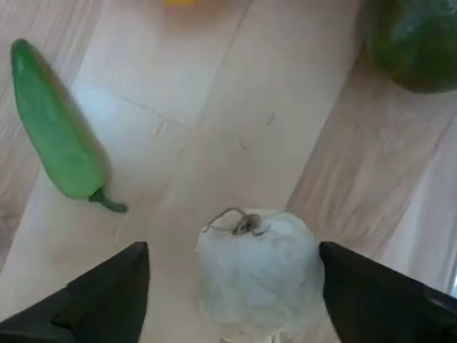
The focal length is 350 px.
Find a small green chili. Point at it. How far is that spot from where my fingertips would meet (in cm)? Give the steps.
Where the fingertips would meet: pixel (234, 260), depth ≈ 11.0 cm
Small green chili: pixel (57, 137), depth ≈ 11.1 cm
Forward = object depth - fingertip depth = 11.1 - 11.0 = 0.1 cm
Right of the fingertips ≈ -5.6 cm
Down from the fingertips ≈ -3.9 cm
Distance = √(forward² + right² + down²) = √(0.1² + (-5.6)² + (-3.9)²) = 6.8 cm
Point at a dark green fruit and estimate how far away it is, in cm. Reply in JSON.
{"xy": [447, 43], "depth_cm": 8.9}
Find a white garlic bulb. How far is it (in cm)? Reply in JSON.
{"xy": [261, 276], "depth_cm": 10.0}
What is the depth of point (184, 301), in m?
0.14
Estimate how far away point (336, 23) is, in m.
0.12
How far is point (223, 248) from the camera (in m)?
0.10
